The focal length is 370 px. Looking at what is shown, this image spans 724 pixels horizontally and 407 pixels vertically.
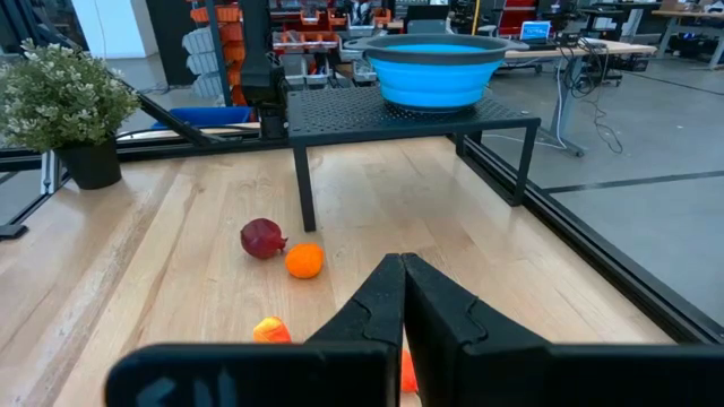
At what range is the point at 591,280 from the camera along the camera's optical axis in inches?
15.83

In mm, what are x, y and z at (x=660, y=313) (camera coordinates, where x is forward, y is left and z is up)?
(348, -286, -104)

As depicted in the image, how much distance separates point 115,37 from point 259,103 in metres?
5.475

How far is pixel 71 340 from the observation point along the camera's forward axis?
340mm

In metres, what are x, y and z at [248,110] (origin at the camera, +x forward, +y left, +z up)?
(2.485, 0.784, 0.650)

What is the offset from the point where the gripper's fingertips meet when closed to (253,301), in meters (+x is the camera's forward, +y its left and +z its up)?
(0.275, 0.126, -0.082)

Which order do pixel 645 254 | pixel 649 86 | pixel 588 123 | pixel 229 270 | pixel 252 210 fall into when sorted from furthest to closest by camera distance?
pixel 649 86, pixel 588 123, pixel 645 254, pixel 252 210, pixel 229 270

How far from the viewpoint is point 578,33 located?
2619mm

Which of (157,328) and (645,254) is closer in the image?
(157,328)

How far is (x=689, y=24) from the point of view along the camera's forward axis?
4.994 meters

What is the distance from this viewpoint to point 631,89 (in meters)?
4.439

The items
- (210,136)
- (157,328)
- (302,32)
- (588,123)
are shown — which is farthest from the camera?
(588,123)

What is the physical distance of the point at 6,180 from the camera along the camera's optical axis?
63.3 cm

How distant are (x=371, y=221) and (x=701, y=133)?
13.168 feet

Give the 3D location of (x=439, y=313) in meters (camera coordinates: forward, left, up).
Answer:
(0.067, -0.014, -0.020)

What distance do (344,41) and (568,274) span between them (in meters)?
2.110

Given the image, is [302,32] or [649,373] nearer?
[649,373]

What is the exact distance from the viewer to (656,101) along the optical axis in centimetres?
402.6

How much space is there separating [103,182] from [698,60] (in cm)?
744.4

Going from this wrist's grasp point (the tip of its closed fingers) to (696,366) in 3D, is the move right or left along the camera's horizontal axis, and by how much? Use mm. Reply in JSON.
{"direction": "right", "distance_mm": 21}

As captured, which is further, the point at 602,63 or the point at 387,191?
the point at 602,63

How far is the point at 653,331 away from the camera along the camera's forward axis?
1.120 feet

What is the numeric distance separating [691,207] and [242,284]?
106.61 inches

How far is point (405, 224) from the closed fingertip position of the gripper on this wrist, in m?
0.398

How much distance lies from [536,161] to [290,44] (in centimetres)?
193.9

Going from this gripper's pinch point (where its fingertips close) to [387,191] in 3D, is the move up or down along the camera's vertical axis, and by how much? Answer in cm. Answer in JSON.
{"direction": "up", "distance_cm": 4.1}

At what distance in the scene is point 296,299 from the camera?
386mm
